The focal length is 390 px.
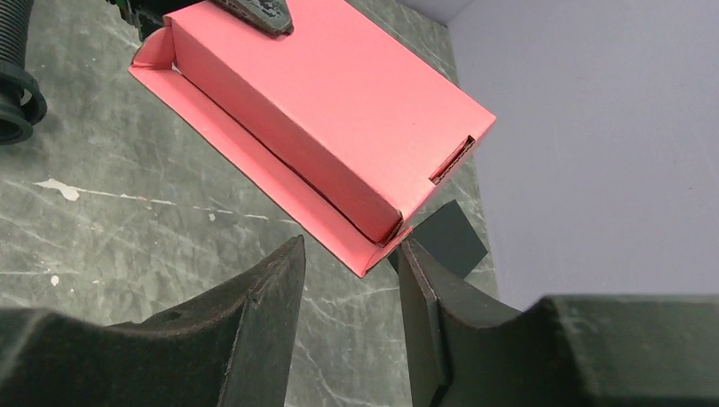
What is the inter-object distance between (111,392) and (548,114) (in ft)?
2.208

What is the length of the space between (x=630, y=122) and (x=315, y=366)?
50.3 centimetres

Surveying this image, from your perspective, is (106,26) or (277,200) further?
(106,26)

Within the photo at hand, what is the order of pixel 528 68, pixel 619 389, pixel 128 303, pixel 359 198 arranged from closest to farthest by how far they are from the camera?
pixel 619 389
pixel 359 198
pixel 128 303
pixel 528 68

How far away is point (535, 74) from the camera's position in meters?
0.640

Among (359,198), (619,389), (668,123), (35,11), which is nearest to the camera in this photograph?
(619,389)

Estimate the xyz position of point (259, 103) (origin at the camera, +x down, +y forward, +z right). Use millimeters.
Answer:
(-39, 150, -39)

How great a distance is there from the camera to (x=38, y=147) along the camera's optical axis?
0.355 meters

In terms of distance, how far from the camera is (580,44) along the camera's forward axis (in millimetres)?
579

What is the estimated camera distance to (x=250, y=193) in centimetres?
45.2

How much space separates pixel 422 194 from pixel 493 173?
58.0cm

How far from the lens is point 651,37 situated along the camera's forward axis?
494mm

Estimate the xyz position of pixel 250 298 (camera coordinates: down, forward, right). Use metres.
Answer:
(0.021, 0.087, -0.024)

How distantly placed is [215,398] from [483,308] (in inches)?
2.05

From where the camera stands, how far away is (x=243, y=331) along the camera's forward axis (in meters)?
0.076

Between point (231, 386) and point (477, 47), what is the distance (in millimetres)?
824

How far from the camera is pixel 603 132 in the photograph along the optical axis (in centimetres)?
52.8

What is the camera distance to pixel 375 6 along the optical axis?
72.1 centimetres

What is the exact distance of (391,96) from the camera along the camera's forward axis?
0.537ft

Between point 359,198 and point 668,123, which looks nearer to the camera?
point 359,198

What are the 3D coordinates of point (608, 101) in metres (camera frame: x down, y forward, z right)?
(-0.143, 0.529, 0.349)

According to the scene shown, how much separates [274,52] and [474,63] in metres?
0.700

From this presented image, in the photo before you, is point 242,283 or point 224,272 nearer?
point 242,283
